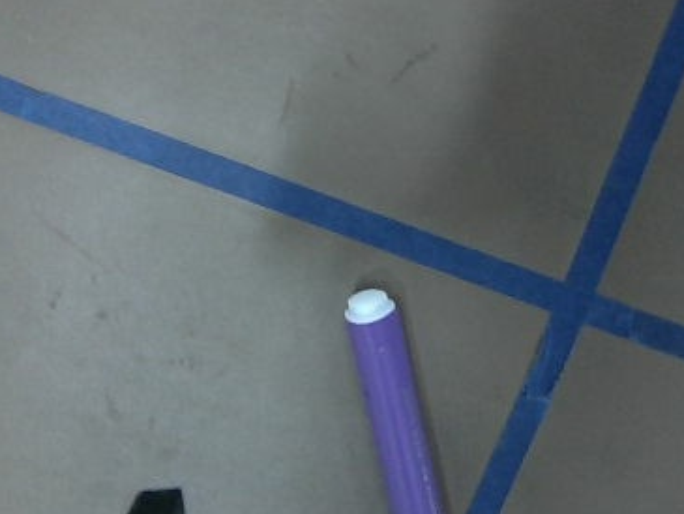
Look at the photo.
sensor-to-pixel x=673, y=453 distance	0.274 meters
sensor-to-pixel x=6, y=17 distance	0.248 meters
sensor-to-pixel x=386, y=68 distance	0.246 meters
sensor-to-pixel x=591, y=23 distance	0.240 meters
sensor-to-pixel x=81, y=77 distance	0.251 meters
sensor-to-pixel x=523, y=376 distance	0.269 meters
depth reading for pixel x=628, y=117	0.246 meters
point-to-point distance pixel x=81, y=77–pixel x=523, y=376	0.159 meters
